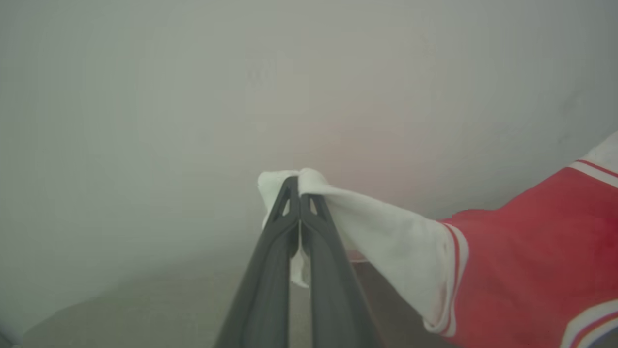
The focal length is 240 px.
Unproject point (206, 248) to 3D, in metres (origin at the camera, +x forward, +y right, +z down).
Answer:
(0.552, -0.232, 0.170)

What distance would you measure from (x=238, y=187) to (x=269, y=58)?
254mm

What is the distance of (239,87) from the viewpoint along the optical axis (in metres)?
0.420

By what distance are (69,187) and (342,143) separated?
54.8cm

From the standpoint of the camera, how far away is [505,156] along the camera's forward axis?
549 millimetres

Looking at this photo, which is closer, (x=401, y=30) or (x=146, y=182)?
(x=401, y=30)

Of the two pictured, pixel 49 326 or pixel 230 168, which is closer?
pixel 49 326

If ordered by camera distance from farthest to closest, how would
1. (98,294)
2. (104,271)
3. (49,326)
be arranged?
(104,271) → (98,294) → (49,326)

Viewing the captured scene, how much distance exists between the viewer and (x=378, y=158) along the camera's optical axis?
0.511 m

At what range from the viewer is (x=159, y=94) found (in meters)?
0.409

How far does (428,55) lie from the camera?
17.23 inches

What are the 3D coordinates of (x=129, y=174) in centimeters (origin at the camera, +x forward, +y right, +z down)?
(46.1, -34.7, 0.1)

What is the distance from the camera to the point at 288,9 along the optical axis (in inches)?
15.03

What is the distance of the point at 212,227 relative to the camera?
0.532 meters

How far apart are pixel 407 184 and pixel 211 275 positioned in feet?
1.412

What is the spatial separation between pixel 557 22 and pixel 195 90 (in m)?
0.709

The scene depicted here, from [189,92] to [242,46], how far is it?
0.122m

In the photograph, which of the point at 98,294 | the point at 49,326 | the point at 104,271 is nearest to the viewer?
the point at 49,326

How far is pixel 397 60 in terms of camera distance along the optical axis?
434mm

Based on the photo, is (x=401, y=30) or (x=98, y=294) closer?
(x=98, y=294)

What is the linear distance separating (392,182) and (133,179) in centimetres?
53.4

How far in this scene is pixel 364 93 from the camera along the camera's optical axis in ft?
1.481

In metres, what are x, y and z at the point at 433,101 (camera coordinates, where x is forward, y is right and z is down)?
(0.475, 0.249, -0.145)
